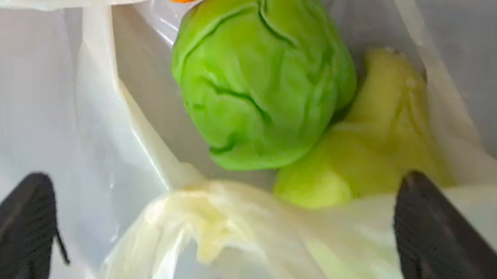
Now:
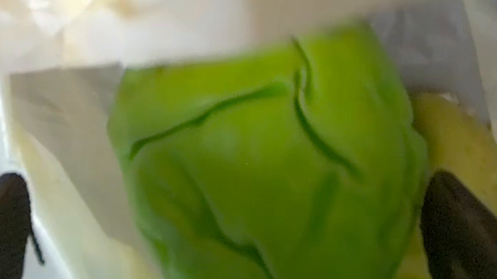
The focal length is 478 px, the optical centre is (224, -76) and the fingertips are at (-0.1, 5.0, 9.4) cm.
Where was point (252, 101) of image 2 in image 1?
[238, 16]
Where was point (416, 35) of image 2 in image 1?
[362, 14]
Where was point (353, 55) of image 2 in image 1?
out of view
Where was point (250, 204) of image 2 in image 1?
[242, 69]
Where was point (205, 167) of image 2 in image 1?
[217, 55]
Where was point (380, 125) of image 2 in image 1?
[307, 25]
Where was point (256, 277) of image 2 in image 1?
[251, 107]
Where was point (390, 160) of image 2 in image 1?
[315, 40]
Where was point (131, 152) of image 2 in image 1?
[185, 54]
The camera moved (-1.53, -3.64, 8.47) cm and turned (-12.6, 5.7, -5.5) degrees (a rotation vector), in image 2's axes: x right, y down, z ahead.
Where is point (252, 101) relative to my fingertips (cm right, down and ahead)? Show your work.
Match in image 1: (238, 16)
Lens distortion: small
Without the rotation = (238, 16) rotated by (12.6, -5.7, 5.5) degrees = (187, -91)
Shift in y = -91 - 101 = -192 px
Pixels from centre = -91 - (-76) = -15 px
Depth = (focal length · move down - pixels from centre · move ahead) / shift = (478 · (-3.64) - (-15) · 8.47) / (-192) = (-1739.92 - (-127.05)) / (-192) = -1612.87 / (-192) = 8.4 cm
Right of the camera ≈ 0.5 cm
Down from the camera ≈ 2.9 cm
Offset = (right, down, depth) - fingertips = (0.5, 2.9, 8.4) - (-0.1, 5.0, 9.4) = (0.6, -2.1, -1.0) cm
If I closed now, would that point be between the fingertips? no
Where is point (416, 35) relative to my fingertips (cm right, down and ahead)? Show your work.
Match in image 1: (362, 14)
Lens distortion: small
Without the rotation = (362, 14) rotated by (12.6, -5.7, 5.5) degrees = (306, -83)
Shift in y = -83 - 35 = -118 px
Pixels from centre = -83 - (-76) = -7 px
Depth = (focal length · move down - pixels from centre · move ahead) / shift = (478 · (-3.64) - (-7) · 8.47) / (-118) = (-1739.92 - (-59.29)) / (-118) = -1680.63 / (-118) = 14.2 cm
Right of the camera ≈ 5.7 cm
Down from the camera ≈ 3.1 cm
Offset = (right, down, depth) - fingertips = (5.7, 3.1, 14.2) - (-0.1, 5.0, 9.4) = (5.8, -1.9, 4.8) cm
If I closed now, would that point be between the fingertips? no
